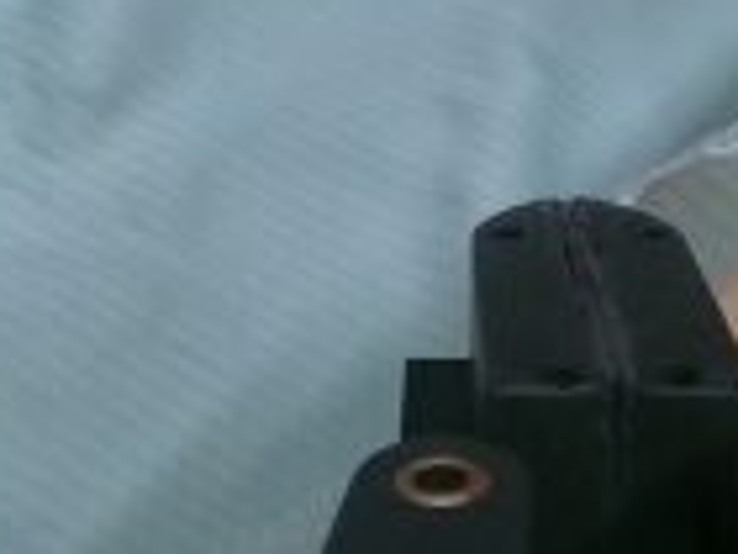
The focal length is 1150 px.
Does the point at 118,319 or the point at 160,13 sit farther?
the point at 160,13

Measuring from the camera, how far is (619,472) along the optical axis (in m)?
0.081

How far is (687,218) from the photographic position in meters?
0.168

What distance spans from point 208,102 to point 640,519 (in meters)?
0.109

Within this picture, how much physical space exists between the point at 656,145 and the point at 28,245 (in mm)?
94

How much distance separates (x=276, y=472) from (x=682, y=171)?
0.074m

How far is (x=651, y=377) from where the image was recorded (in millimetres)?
83

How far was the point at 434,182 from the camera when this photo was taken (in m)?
0.169

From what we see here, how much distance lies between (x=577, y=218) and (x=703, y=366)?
1.68 inches

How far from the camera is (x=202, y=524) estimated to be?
146 millimetres

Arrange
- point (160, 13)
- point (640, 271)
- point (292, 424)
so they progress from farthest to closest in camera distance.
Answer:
1. point (160, 13)
2. point (292, 424)
3. point (640, 271)

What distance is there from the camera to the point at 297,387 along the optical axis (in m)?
0.154

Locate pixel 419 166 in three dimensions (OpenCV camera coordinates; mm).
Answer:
(8, -17, 170)

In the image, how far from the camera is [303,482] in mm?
149

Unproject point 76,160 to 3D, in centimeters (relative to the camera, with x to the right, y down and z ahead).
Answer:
(-4.1, -1.7, 16.6)

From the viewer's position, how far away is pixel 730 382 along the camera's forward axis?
81mm

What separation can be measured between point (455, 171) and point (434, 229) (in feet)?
0.034

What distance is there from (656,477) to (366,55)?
0.110 m

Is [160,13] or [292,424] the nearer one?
[292,424]

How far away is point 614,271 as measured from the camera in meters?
0.102

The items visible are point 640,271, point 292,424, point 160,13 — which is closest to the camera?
point 640,271

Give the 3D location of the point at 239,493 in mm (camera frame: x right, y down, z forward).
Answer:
(-16, 27, 148)
